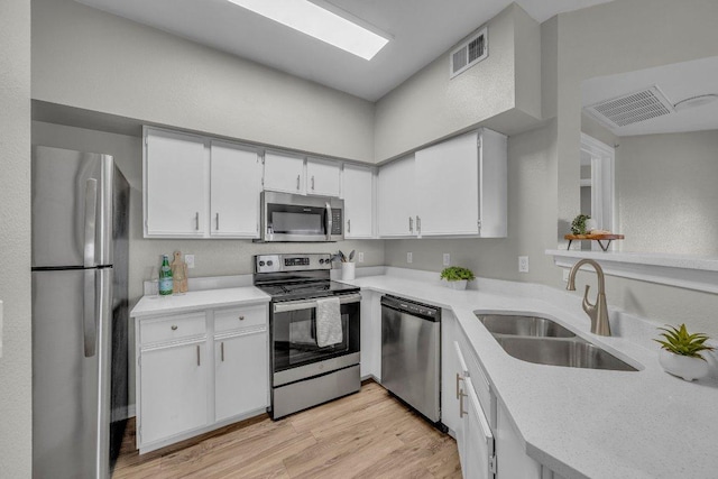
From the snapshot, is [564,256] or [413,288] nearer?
[564,256]

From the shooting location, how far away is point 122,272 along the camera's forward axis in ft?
6.39

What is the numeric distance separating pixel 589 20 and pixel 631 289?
67.3 inches

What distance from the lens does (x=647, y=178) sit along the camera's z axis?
2131 mm

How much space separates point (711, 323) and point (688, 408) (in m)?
0.48

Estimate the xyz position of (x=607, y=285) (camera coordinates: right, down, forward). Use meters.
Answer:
(1.31, 0.24, 1.49)

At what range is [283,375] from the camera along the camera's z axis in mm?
2143

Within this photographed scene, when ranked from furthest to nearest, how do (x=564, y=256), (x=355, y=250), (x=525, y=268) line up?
(x=355, y=250), (x=525, y=268), (x=564, y=256)

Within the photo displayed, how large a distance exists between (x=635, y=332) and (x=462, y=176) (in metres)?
1.38

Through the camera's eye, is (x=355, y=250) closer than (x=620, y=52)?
No

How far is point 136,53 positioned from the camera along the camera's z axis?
6.25 ft

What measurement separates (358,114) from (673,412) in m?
2.99

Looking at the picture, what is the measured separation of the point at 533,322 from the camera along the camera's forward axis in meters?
1.69

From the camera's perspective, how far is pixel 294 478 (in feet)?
5.30

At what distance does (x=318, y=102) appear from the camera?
2697 mm

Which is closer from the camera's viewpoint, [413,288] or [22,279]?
[22,279]

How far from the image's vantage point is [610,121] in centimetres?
213

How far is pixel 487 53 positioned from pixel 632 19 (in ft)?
2.53

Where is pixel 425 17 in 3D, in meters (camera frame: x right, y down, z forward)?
(0.45, -1.51, 1.91)

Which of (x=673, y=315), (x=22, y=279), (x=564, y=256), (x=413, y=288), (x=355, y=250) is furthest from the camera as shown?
(x=355, y=250)

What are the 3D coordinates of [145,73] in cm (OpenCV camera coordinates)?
(-147, -114, 194)

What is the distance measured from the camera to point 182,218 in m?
2.14

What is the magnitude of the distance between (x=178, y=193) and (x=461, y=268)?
2.38 metres
